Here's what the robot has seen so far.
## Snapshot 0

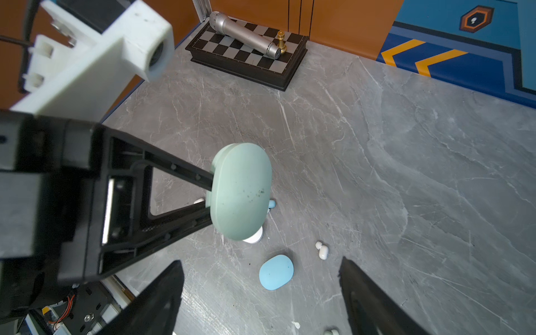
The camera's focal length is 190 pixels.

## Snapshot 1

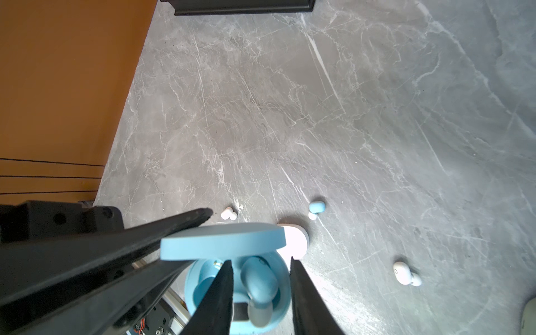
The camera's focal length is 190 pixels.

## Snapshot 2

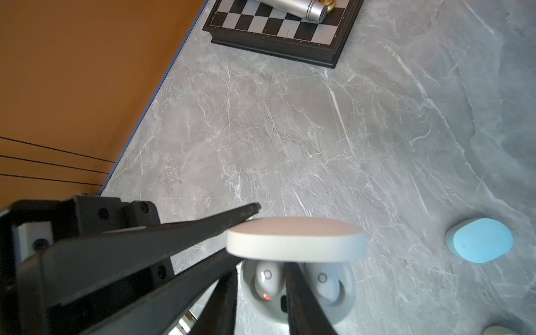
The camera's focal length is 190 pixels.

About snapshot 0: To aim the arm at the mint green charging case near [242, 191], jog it 0.013 meters left and 0.021 meters up.
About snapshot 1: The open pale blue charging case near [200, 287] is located 0.044 meters from the end effector's fingertips.
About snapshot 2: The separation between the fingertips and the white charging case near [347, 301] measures 0.040 meters.
